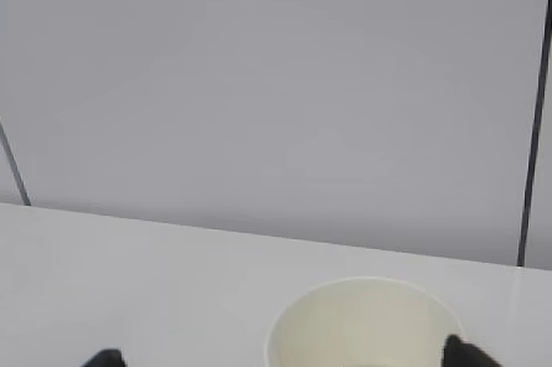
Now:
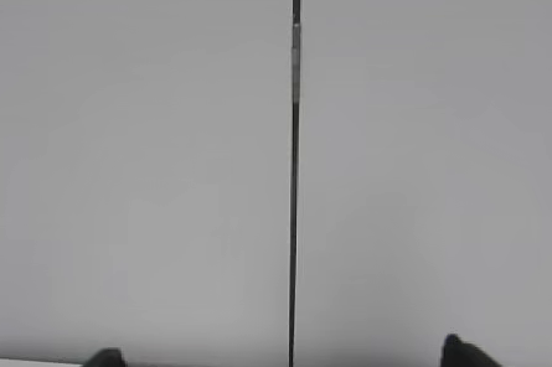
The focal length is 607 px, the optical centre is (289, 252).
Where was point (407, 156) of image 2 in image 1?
out of view
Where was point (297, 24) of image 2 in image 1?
out of view
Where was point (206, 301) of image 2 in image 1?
[422, 149]
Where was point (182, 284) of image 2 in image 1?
[397, 122]
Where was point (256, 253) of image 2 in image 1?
[494, 65]
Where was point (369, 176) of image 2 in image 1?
out of view
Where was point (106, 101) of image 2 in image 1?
out of view
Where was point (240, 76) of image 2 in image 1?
out of view
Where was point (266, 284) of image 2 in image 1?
[501, 117]
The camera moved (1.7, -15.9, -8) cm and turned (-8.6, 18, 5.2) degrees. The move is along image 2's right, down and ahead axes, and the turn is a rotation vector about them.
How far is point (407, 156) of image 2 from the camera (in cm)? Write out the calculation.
Match in image 1: out of view, so can't triangulate
Estimated depth ~ 35.3 cm
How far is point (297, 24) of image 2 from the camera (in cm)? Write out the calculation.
Match in image 1: out of view, so can't triangulate
Estimated depth ~ 30.6 cm
